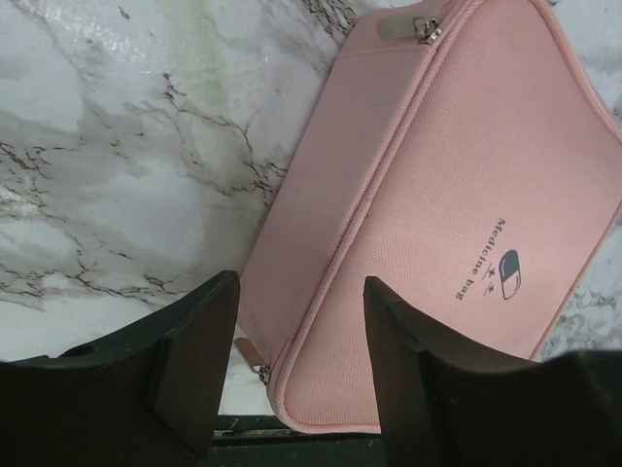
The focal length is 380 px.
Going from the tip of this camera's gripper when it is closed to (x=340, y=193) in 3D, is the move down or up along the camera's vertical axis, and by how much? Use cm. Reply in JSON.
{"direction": "up", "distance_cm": 4.1}

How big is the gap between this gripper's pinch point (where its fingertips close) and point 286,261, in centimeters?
6.6

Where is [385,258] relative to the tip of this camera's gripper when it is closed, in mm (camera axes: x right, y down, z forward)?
(42, -9, 38)

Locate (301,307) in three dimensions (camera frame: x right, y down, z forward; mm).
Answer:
(-6, 34, 188)

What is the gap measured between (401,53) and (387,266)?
104 millimetres

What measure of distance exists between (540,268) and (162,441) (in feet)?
0.846

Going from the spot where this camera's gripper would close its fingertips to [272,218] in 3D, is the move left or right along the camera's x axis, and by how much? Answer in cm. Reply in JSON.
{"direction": "left", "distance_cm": 2.0}

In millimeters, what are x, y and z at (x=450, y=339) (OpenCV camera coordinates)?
(29, 21, 80)

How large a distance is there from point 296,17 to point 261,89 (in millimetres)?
48

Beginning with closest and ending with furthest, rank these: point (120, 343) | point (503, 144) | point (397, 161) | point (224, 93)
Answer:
point (120, 343) → point (397, 161) → point (503, 144) → point (224, 93)

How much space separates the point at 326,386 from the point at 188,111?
0.171 m

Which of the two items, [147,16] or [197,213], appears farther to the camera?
[197,213]

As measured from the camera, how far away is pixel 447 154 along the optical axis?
0.612 ft

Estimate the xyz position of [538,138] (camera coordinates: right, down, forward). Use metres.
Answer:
(0.129, -0.057, 0.215)

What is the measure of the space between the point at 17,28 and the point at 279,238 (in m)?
0.161

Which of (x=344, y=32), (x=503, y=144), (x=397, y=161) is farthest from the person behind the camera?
(x=344, y=32)

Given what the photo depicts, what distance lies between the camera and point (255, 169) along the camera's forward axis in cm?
24.7

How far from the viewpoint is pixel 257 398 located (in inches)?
12.27

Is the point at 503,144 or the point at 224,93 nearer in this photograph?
the point at 503,144

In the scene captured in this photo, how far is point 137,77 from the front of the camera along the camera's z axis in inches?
7.88

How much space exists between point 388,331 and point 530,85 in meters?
0.182

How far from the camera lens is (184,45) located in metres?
0.205

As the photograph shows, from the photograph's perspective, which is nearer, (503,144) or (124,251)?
(503,144)

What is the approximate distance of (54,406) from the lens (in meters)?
0.040

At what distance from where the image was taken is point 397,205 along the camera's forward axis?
0.597ft

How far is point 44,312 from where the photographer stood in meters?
0.217

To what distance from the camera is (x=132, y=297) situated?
0.238 m
